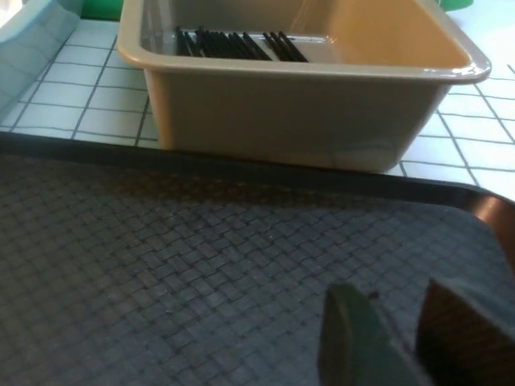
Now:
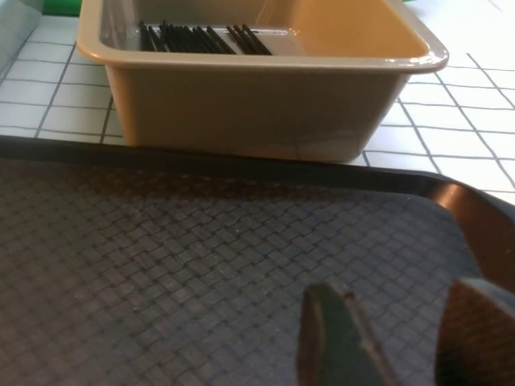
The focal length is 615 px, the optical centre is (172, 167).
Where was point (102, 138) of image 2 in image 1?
[137, 141]
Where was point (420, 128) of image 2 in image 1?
[458, 139]
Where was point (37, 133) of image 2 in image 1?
[73, 135]
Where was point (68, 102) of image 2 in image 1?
[104, 105]
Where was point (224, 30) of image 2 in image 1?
[260, 36]
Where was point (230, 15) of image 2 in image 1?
[267, 21]
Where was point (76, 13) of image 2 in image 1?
[116, 18]
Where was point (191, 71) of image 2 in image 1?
[228, 77]
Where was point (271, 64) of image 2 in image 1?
[307, 72]
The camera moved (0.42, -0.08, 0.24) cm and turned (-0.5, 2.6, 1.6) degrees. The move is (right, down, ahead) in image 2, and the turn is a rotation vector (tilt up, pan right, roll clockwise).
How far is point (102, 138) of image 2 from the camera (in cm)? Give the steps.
Same point in image 1: (137, 141)
Lens distortion: small
With the camera's turn undone = (137, 141) rotated by (0.5, -2.6, -1.6) degrees = (108, 137)
Shift in x = 108 - 102 = 6 px, too small to triangulate
Depth by eye ~ 45.4 cm
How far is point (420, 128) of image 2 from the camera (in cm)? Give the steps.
Same point in image 1: (458, 139)
Lens distortion: small
With the camera's turn undone = (458, 139) rotated by (0.5, -2.6, -1.6) degrees = (424, 127)
Shift in x = 424 - 420 = 4 px, too small to triangulate
Depth by eye ~ 49.0 cm
